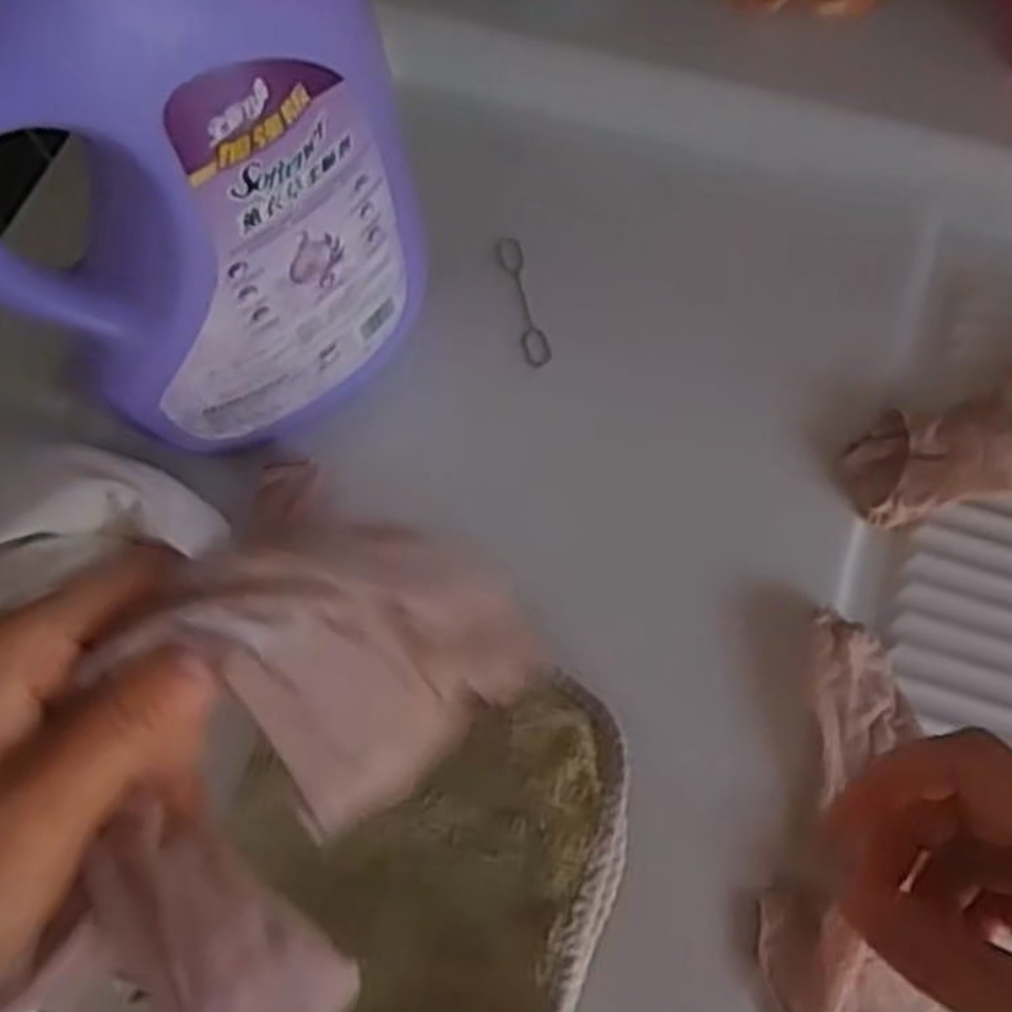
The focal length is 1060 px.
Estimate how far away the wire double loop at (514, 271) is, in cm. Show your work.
Endpoints: (503, 237), (542, 368)
Real span ≈ 7.2 cm
Span in the image = √((542 − 503)² + (368 − 237)²) = 137 px
Distance = focal length × real span / span in the image = 1060 × 7.2 / 137 = 55.7 cm
